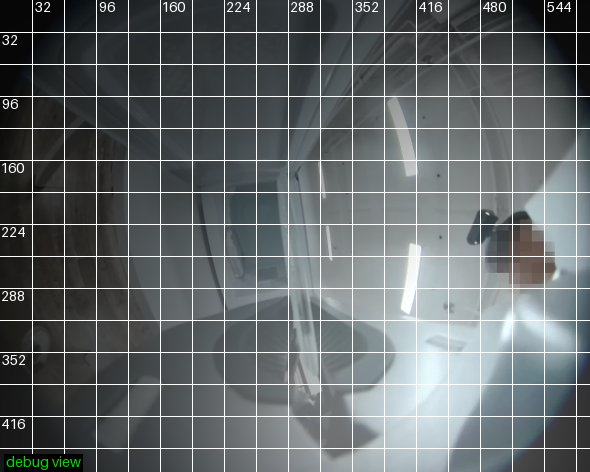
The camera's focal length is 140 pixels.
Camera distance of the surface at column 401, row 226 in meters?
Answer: around 2.48 m
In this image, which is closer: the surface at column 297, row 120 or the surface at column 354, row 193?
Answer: the surface at column 297, row 120
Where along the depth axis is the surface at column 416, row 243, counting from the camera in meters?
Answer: around 2.16 m
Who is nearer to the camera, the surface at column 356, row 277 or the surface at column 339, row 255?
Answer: the surface at column 356, row 277
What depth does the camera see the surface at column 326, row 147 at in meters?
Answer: around 4.39 m
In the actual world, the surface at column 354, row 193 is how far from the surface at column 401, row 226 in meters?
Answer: around 1.80 m
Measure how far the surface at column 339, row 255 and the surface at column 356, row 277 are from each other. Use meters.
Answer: around 1.10 m
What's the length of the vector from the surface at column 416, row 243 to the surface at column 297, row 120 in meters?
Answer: around 3.11 m
